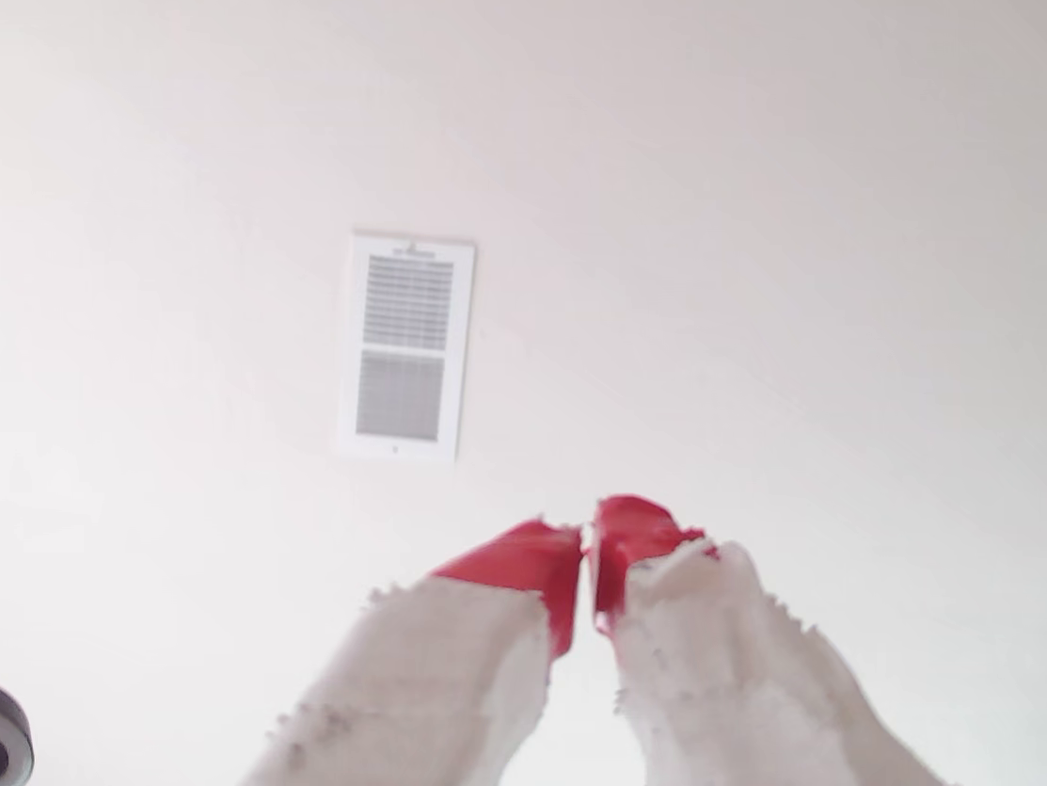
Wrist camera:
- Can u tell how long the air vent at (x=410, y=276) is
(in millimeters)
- 202 mm
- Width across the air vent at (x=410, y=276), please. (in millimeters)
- 107 mm
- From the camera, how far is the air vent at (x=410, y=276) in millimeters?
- 1037 mm
